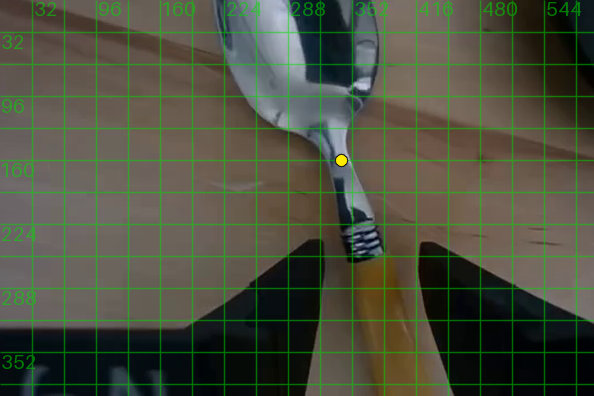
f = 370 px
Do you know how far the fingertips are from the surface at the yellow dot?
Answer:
1.3 in
